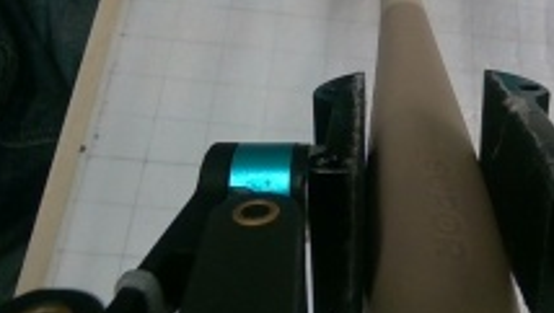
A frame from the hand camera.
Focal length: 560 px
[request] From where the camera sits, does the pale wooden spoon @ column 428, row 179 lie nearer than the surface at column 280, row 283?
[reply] No.
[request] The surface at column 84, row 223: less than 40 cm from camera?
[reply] Yes.
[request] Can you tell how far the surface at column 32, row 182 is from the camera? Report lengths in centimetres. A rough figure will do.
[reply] 34 cm.
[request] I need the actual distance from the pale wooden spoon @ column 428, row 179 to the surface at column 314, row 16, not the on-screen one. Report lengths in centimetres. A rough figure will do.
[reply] 20 cm.
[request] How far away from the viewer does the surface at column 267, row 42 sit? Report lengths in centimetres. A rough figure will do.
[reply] 27 cm.
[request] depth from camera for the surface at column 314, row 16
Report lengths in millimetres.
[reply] 269 mm.
